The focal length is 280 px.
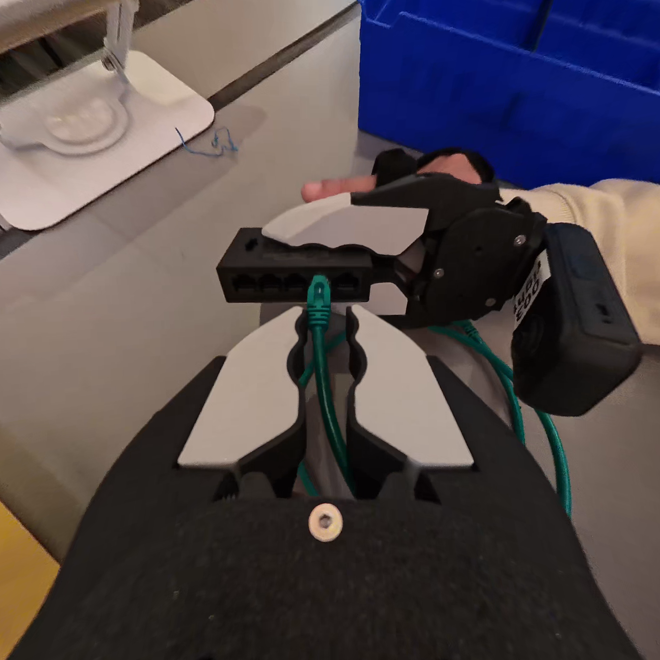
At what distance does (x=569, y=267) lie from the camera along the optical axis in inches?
4.78

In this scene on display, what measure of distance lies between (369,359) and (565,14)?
1.560ft

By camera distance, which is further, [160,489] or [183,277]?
[183,277]

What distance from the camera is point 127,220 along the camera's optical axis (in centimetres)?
25.9

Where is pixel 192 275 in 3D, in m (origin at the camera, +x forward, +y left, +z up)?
(0.244, 0.121, 0.048)

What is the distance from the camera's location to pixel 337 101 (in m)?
0.322

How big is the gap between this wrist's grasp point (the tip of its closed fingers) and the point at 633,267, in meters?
0.234

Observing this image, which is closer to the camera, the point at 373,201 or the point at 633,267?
the point at 373,201

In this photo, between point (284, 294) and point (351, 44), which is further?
point (351, 44)

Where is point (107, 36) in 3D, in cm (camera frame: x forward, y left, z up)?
(26.6, 21.4, 28.2)

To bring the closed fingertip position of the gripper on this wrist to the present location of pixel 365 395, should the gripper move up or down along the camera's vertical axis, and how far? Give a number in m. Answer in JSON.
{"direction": "down", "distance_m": 0.028}

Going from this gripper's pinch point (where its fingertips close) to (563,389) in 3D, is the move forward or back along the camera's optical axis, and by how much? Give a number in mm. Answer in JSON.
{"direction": "back", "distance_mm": 40}

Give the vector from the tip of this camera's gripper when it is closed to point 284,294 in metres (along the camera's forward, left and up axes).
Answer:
(0.014, 0.025, 0.010)

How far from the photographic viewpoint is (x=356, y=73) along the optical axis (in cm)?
33.9

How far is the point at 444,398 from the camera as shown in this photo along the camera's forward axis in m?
0.078

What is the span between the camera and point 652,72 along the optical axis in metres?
0.296

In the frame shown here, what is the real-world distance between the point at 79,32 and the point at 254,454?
7.680ft

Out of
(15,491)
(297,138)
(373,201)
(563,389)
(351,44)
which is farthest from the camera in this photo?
(351,44)

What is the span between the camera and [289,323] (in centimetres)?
11.1

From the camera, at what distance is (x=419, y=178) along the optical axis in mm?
133

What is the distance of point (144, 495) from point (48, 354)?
24.3cm

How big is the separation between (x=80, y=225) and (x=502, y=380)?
0.393m

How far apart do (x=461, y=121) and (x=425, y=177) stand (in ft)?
0.610

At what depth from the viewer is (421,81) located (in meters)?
0.239

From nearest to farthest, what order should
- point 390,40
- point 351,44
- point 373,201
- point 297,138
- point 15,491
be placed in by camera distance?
point 373,201 → point 15,491 → point 390,40 → point 297,138 → point 351,44

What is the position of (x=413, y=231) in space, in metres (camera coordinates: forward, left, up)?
(0.149, -0.045, 0.053)

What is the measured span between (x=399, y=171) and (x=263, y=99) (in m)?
0.273
